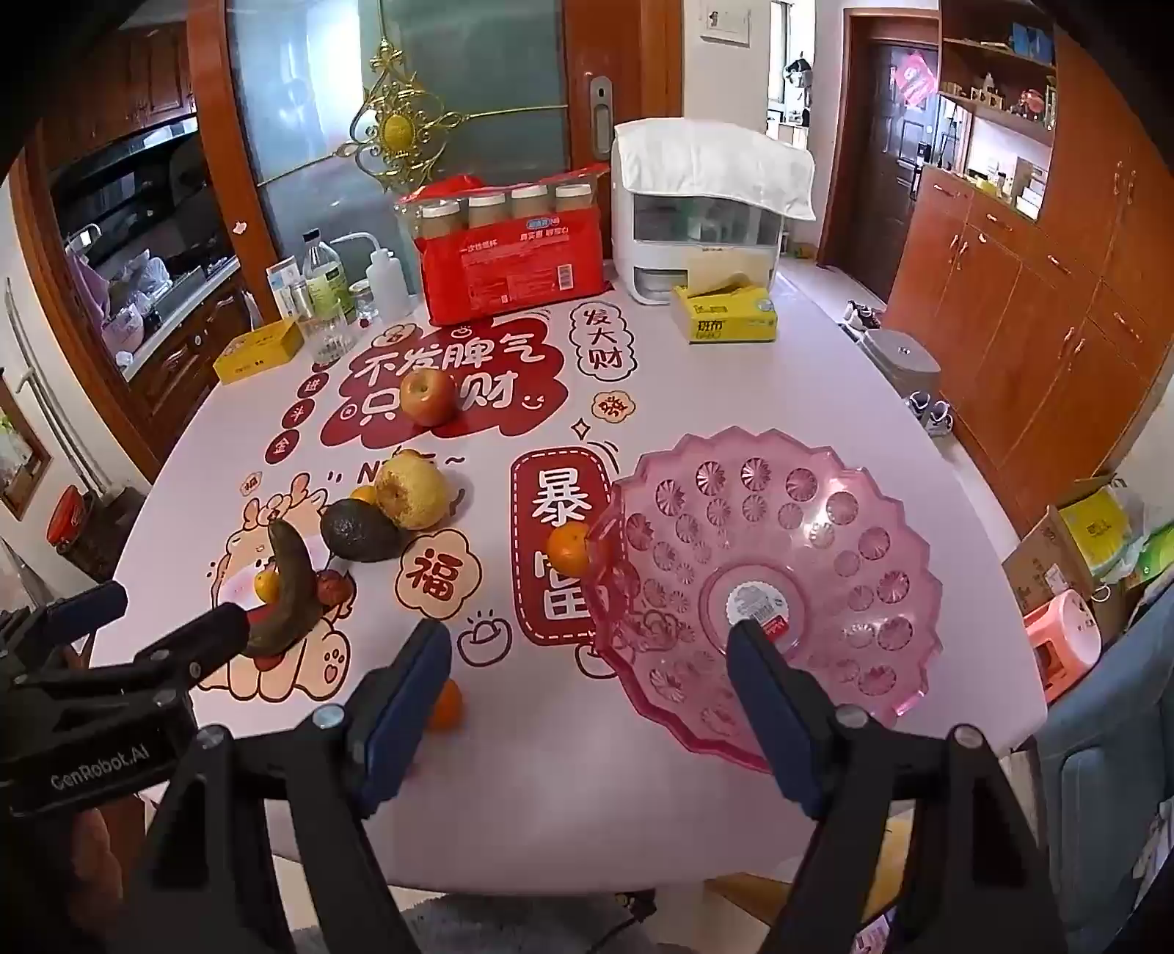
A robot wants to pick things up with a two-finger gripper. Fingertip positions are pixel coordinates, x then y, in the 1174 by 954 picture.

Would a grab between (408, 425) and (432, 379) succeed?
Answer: Yes

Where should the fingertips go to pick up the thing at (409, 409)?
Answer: [[396, 401], [461, 398]]

